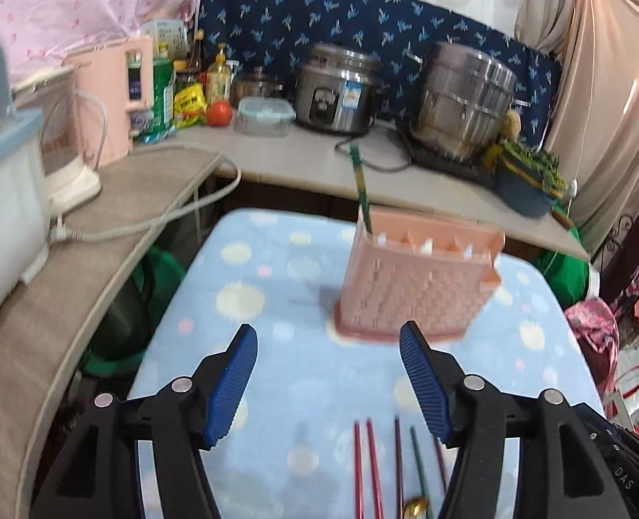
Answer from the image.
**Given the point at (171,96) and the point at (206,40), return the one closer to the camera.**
The point at (171,96).

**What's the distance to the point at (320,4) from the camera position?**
70.5 centimetres.

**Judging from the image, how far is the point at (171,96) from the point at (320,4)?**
61.9 centimetres.

